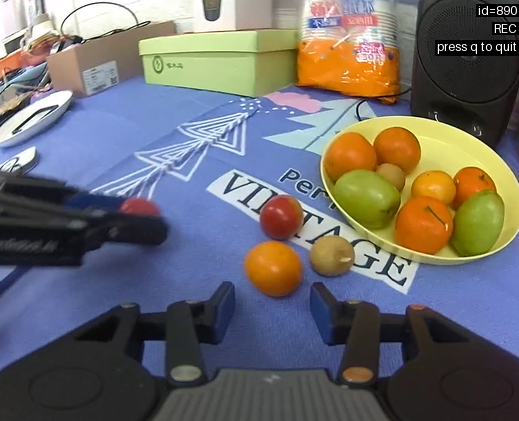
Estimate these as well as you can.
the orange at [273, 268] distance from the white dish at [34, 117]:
65.4cm
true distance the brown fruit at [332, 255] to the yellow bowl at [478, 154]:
20.9cm
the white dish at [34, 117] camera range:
48.7cm
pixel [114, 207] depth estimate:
16.2cm
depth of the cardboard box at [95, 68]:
50.2cm
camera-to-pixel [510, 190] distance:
19.0cm
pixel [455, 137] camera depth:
25.2cm
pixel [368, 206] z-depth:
18.8cm
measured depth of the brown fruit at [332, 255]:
16.7cm
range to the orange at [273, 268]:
15.9cm
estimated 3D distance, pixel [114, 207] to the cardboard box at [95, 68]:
52.7cm
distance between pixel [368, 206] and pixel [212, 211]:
11.4cm
